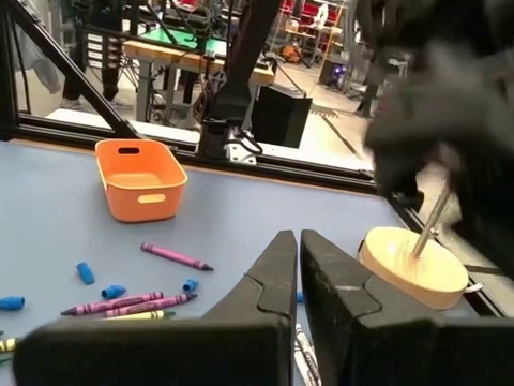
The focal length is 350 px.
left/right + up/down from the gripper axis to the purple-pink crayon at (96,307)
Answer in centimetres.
left 16.9 and down 16.1

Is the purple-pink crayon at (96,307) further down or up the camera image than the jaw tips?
down

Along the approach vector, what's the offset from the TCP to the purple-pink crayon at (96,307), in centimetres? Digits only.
17.1

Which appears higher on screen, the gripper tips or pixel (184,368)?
the gripper tips

